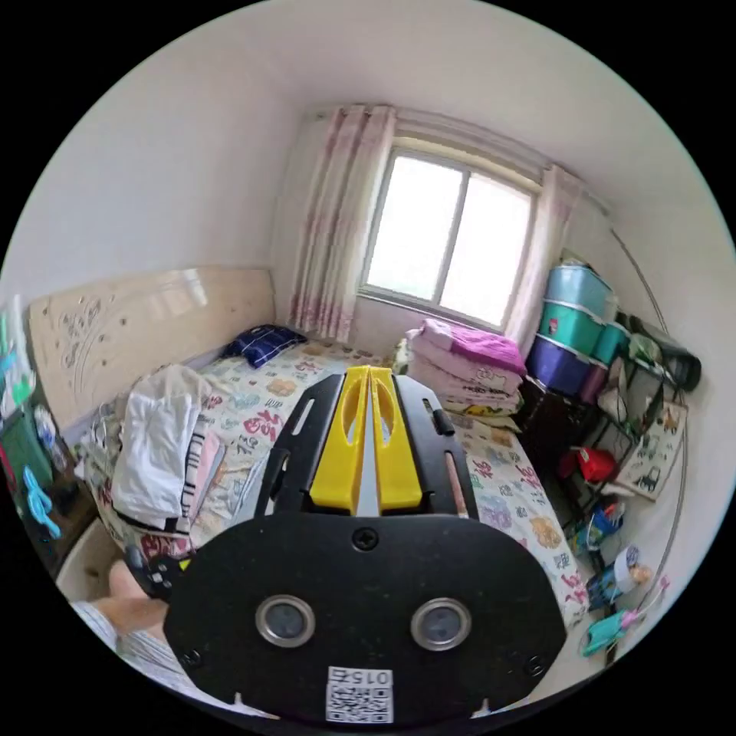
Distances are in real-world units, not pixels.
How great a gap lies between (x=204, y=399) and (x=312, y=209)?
6.192 ft

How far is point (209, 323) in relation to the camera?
143.7 centimetres

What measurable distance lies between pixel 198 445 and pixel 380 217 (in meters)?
2.411

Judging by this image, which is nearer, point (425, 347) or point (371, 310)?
point (425, 347)

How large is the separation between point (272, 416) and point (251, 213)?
185.8cm

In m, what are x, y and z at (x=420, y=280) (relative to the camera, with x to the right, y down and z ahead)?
(0.591, -0.994, 2.150)

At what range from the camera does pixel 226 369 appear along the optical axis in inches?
56.29

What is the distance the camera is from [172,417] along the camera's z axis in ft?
1.916

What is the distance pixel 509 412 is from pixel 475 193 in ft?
7.111

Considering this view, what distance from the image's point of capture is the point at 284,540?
0.043 meters

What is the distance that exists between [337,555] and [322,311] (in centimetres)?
217.5

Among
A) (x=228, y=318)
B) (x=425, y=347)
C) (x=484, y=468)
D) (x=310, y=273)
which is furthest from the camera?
(x=310, y=273)

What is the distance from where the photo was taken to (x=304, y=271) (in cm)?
195.4

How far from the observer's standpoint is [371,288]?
217.8 centimetres

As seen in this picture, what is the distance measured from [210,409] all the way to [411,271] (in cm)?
218.4

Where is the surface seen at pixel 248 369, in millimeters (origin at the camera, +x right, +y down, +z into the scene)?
(-895, -37, 1517)

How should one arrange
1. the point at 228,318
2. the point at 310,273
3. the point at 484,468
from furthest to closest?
1. the point at 310,273
2. the point at 228,318
3. the point at 484,468

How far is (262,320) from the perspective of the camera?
208.1 centimetres

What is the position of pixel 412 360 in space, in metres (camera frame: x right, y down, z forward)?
(0.325, -0.092, 1.477)

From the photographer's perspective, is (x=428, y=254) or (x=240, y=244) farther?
(x=428, y=254)

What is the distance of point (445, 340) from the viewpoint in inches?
53.65

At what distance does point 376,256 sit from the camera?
2.148 m

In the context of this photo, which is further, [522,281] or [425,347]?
[522,281]
